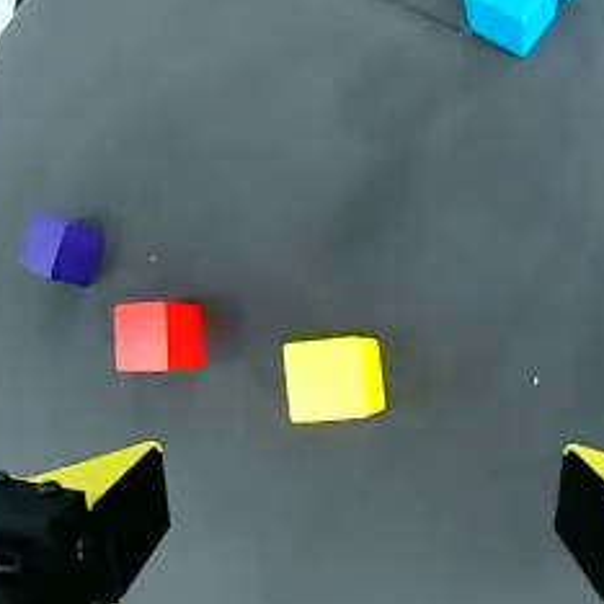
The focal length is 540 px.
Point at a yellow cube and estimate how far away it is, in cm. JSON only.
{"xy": [336, 372], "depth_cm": 19.3}
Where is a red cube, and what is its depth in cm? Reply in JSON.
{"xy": [158, 334], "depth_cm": 21.8}
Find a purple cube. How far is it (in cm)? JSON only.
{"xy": [60, 249], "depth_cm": 24.5}
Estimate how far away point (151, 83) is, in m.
0.281
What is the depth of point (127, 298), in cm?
26.0
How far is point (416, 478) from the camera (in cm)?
20.7
